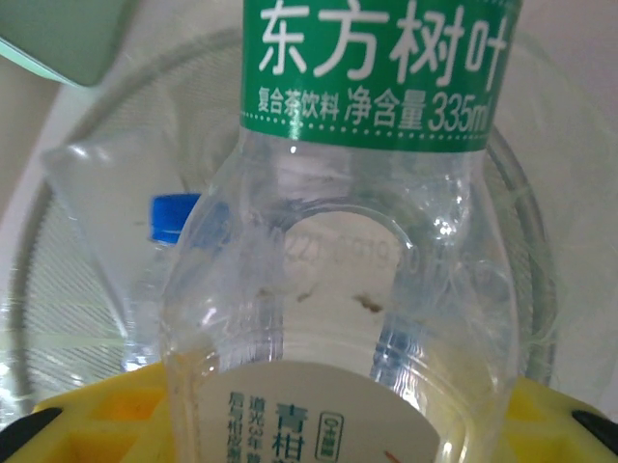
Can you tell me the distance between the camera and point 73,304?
0.705ft

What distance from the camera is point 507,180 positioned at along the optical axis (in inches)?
5.86

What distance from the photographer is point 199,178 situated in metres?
0.240

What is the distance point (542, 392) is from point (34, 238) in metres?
0.242

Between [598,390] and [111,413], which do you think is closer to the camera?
[111,413]

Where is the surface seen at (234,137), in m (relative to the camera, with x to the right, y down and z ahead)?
(-0.043, -0.056, 0.225)

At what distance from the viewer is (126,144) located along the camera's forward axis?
0.668 ft

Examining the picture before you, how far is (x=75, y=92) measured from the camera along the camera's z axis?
0.604 meters

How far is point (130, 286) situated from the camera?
18.5cm

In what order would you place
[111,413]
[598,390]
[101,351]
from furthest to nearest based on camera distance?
1. [101,351]
2. [598,390]
3. [111,413]

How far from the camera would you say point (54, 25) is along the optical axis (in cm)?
49.3

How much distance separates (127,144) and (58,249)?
70mm

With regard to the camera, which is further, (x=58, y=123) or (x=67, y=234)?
(x=58, y=123)

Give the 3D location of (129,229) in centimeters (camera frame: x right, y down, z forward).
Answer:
(-9.0, -0.1, 19.2)

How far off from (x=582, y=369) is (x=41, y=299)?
250mm

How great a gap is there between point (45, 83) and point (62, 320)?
23.93 inches

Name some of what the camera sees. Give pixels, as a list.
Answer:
- held bottle (357,280)

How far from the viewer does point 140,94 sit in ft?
0.691
